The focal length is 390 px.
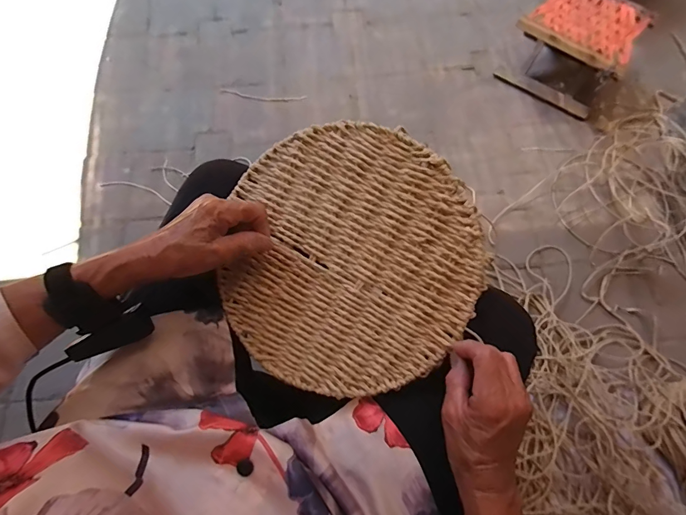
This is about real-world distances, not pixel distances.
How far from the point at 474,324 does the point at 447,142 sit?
2.413 ft

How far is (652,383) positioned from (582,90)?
819 millimetres

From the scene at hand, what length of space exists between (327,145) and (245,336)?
0.23m

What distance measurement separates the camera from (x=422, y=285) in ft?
1.30

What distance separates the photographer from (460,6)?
4.056ft

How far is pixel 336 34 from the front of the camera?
46.75 inches

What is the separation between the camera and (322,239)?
1.381 ft

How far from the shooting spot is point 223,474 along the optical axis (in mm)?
292

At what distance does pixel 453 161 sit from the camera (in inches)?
42.65

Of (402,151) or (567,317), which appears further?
(567,317)

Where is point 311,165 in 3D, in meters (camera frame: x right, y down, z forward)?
(-0.034, -0.099, 0.422)

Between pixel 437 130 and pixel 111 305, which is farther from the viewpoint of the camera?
pixel 437 130

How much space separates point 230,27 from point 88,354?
1.15 meters

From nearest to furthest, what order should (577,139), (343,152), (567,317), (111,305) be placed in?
(111,305) < (343,152) < (567,317) < (577,139)

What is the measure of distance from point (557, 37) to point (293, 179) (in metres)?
0.92

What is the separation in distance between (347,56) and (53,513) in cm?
120.4

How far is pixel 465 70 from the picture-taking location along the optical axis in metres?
1.16

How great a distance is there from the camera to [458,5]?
1238 mm

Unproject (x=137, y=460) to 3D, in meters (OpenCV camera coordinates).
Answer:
(-0.153, 0.150, 0.291)

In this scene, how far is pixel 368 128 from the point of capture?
41.0 centimetres

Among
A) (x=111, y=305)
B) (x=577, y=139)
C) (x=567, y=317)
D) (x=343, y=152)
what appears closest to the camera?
(x=111, y=305)

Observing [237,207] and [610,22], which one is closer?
[237,207]

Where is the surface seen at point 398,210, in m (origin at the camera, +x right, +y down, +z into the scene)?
(0.057, -0.048, 0.403)
